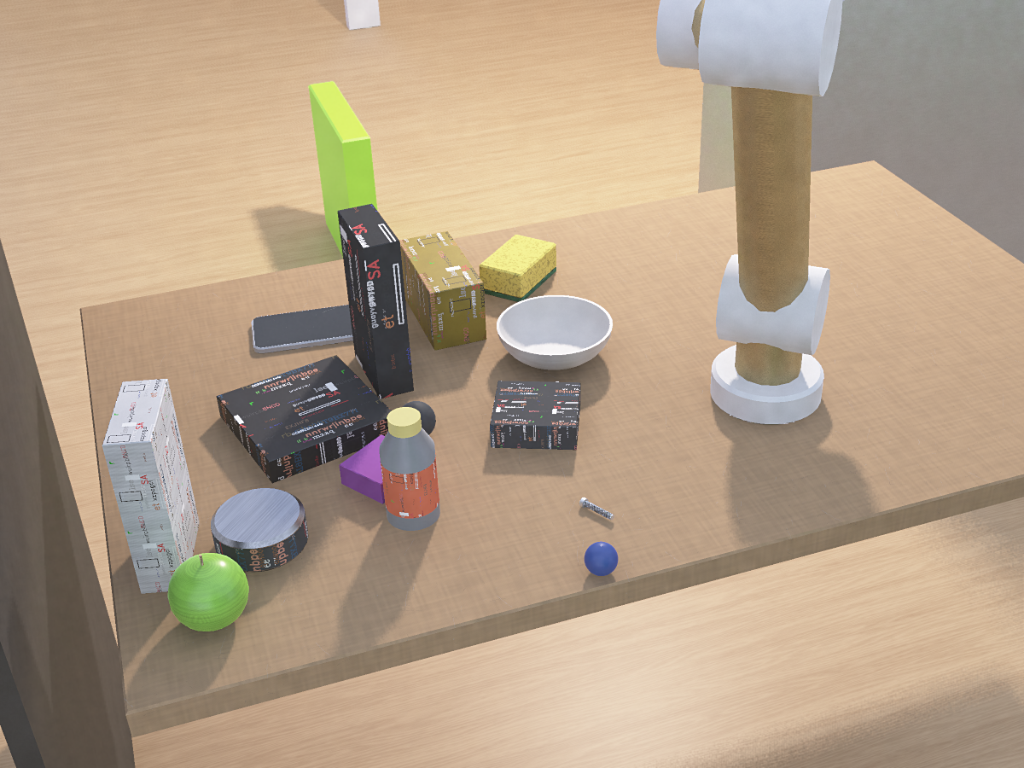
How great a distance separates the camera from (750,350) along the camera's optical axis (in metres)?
1.292

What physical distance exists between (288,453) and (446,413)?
0.182 meters

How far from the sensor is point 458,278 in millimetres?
1432

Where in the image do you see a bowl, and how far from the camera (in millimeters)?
[555, 331], 1461 millimeters

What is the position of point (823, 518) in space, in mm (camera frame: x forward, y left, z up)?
(1182, -288, -124)

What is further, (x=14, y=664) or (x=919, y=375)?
(x=919, y=375)

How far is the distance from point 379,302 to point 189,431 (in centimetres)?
24.2

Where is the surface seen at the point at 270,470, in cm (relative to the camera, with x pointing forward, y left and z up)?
(124.5, 23.6, -8.4)

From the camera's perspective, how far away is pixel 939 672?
5.977ft

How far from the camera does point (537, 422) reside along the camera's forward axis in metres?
1.274

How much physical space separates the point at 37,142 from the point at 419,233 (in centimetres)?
127.5

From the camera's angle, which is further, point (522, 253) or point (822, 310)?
point (522, 253)

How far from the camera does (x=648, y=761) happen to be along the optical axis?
5.603ft

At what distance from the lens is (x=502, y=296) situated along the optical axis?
5.052 feet

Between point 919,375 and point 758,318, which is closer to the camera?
point 758,318

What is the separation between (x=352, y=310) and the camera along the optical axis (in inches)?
54.99

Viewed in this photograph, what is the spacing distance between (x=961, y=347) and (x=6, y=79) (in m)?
3.453

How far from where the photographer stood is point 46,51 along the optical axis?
422.2 centimetres
